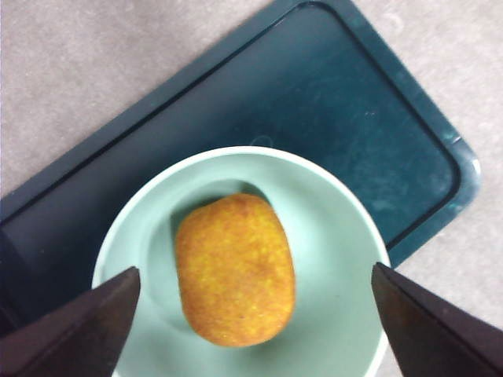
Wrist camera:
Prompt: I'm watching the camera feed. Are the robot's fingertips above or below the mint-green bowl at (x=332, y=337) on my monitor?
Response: In the image, the robot's fingertips are above the mint-green bowl at (x=332, y=337).

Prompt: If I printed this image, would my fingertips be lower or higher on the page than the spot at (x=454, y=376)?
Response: The fingertips are higher in the image.

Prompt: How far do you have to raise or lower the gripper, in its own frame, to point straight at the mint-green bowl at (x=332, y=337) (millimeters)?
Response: It's 53 mm down in the gripper's frame.

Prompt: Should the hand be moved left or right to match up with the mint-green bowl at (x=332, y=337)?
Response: Easy: right.

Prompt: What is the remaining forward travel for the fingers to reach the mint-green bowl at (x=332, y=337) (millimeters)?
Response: 28 mm.

